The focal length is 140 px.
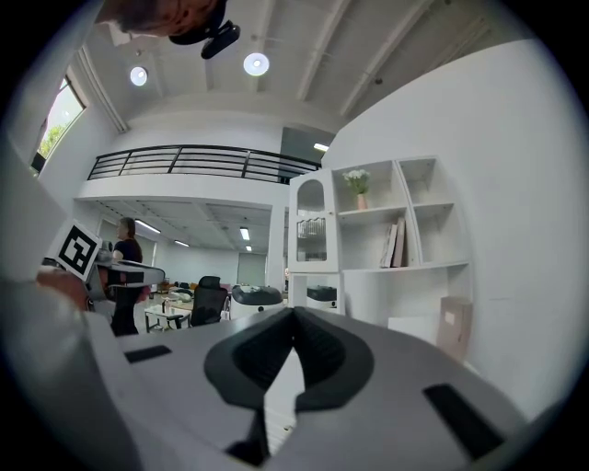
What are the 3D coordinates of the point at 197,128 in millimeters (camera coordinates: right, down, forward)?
(-2328, -2612, 2390)

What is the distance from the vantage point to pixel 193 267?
215.18 inches

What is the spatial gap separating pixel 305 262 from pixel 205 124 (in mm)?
4018

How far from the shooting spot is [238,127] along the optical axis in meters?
2.726

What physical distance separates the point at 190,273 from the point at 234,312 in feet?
19.767

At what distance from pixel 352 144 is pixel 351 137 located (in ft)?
0.590

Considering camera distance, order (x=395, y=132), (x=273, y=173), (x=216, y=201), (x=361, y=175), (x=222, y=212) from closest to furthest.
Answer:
(x=361, y=175) < (x=395, y=132) < (x=216, y=201) < (x=273, y=173) < (x=222, y=212)

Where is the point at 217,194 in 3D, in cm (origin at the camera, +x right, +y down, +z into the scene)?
(-126.1, -70.6, 203.8)

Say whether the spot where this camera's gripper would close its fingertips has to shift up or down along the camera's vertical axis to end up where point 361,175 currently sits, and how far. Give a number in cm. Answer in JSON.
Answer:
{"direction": "up", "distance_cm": 41.9}

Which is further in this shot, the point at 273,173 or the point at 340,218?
the point at 273,173

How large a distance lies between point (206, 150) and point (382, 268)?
11.377 feet

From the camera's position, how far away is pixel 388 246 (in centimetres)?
66.5

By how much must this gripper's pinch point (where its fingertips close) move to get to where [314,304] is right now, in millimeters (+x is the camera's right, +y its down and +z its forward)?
(211, 660, 1304)

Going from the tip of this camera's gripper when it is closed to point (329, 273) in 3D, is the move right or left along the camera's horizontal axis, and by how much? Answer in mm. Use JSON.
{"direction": "right", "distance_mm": 184}

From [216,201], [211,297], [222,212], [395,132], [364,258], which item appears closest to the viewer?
[364,258]

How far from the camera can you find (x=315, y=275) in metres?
0.752

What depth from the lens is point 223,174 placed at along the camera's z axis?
92.65 inches

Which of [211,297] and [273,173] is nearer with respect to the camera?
[211,297]

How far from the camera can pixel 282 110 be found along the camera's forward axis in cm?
300.9

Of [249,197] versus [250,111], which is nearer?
[249,197]

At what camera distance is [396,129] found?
100.8 cm

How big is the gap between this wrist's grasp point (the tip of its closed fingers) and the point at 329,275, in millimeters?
660

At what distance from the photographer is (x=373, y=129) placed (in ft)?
4.413

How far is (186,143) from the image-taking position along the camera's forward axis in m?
2.227

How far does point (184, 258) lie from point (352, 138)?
7.397m

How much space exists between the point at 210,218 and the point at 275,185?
184.8 cm

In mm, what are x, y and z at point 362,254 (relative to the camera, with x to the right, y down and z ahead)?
(447, 110, 875)
